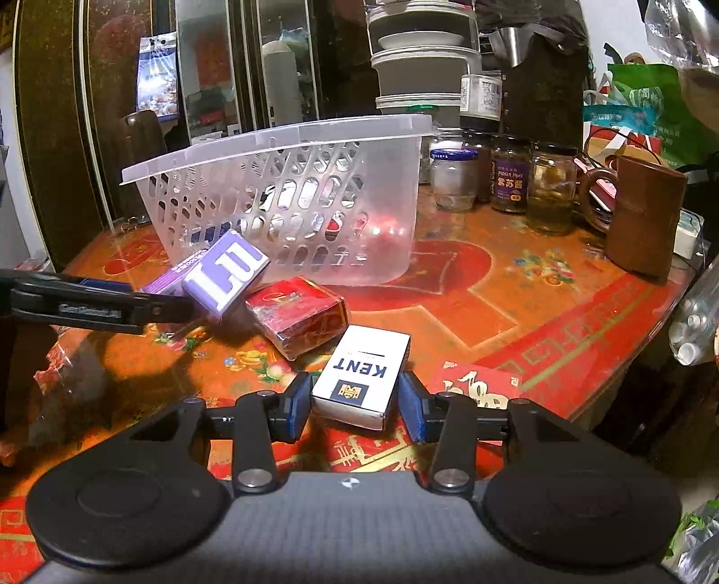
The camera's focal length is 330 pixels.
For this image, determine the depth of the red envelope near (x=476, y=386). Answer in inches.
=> 6.8 inches
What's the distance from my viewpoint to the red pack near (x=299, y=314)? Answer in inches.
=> 7.7 inches
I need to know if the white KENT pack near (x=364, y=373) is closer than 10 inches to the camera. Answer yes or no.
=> Yes
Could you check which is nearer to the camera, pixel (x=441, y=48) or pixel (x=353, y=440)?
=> Pixel (x=353, y=440)
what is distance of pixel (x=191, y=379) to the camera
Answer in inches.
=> 7.8 inches
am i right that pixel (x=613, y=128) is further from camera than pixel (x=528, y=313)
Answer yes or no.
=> Yes
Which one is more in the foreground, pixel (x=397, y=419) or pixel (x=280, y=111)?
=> Pixel (x=397, y=419)
